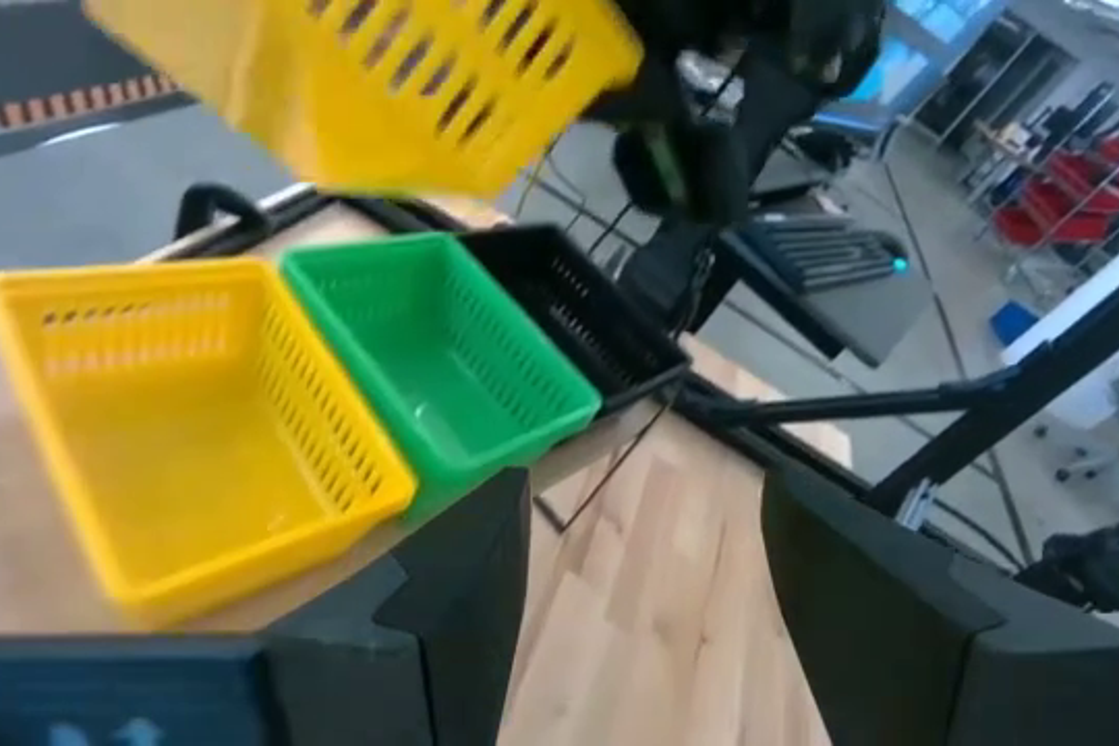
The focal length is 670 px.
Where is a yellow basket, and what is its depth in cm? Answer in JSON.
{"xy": [231, 469], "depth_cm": 32.0}
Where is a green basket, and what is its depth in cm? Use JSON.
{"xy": [479, 394], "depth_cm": 41.6}
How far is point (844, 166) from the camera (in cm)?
143.9
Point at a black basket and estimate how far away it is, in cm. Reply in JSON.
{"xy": [612, 340], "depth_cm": 49.0}
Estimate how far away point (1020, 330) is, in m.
4.037
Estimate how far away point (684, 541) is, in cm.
65.3
